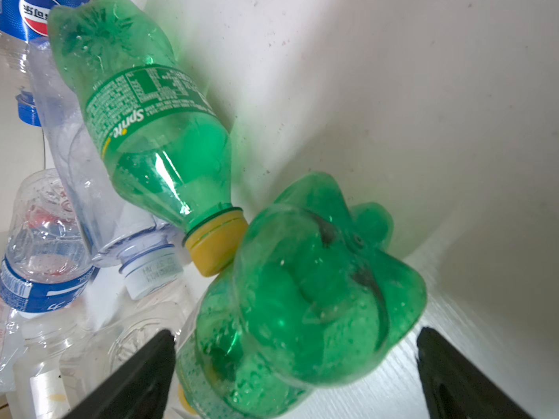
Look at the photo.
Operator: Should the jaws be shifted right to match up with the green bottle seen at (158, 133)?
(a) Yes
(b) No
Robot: b
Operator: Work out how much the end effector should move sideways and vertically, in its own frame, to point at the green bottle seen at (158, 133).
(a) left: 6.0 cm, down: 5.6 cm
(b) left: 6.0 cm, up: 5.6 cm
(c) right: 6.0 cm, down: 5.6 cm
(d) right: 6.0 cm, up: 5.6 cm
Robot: b
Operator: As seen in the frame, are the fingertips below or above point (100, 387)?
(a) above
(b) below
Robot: a
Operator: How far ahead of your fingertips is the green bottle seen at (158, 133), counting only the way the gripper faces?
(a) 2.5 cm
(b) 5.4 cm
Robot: b
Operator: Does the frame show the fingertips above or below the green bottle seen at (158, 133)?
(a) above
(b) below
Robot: b
